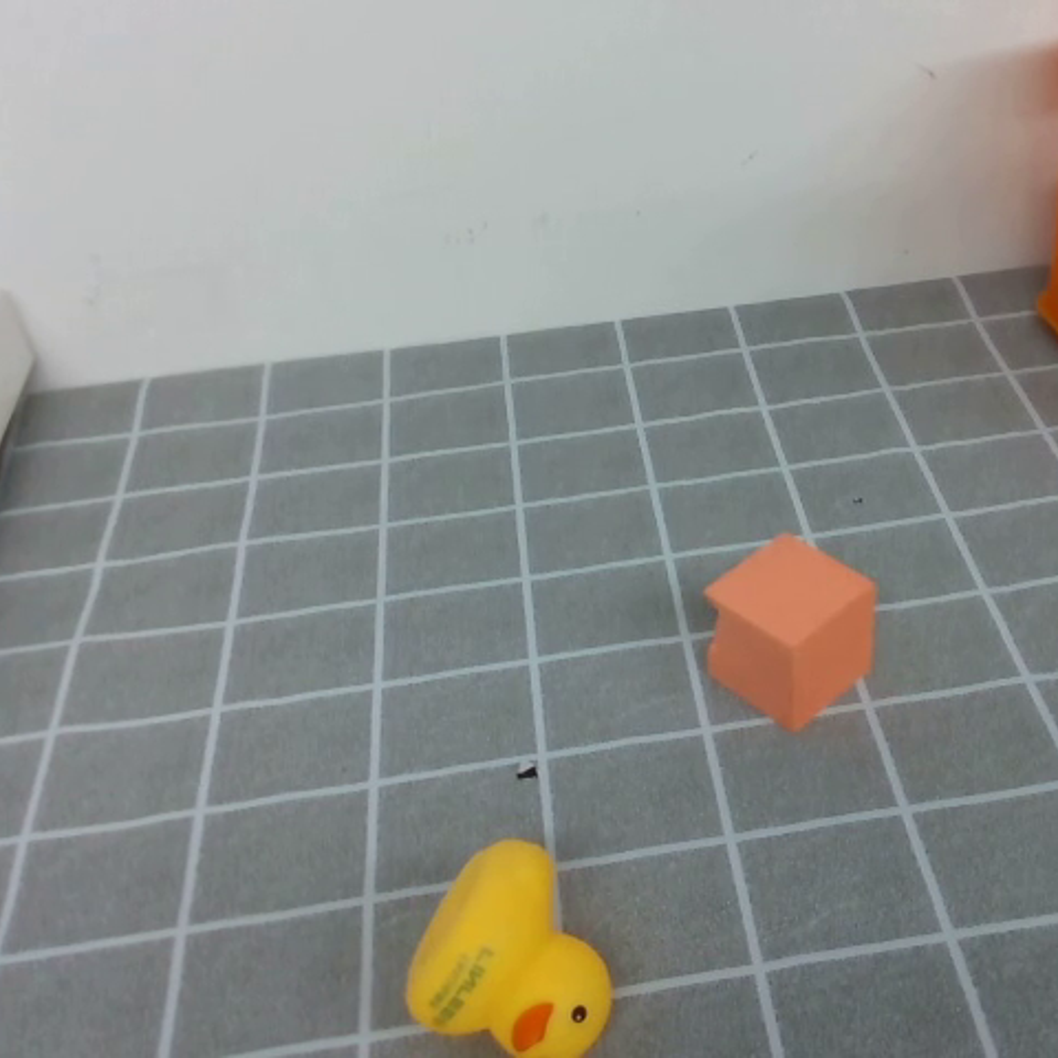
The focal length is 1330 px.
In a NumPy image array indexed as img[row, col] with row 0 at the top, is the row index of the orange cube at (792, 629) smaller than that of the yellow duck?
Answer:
Yes.
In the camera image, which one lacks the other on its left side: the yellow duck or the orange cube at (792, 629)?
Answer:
The yellow duck.
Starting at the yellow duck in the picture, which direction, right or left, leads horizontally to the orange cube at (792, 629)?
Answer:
Right.
